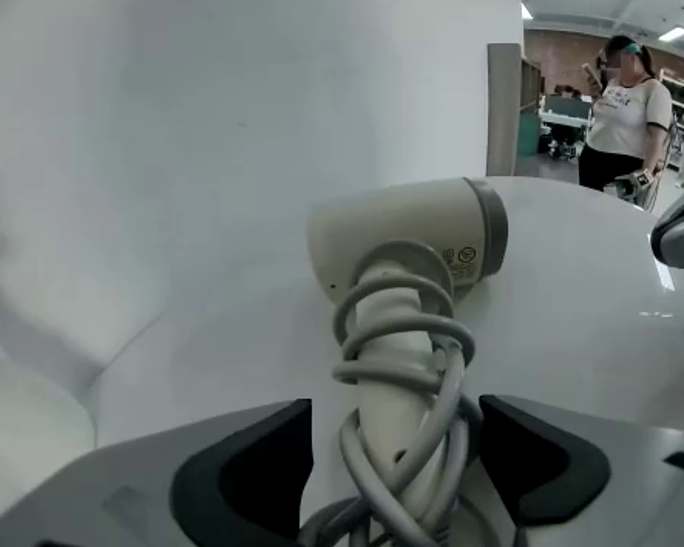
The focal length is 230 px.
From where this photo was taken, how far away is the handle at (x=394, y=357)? It's 7.0 cm away.
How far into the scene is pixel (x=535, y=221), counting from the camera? 18.1 cm, roughly.
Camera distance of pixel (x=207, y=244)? 28.0 cm, roughly.
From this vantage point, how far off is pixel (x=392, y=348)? 7.2 cm.
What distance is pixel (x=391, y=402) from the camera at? The depth is 6.1 cm.
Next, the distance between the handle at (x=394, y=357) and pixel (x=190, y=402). They're about 15.8 cm apart.
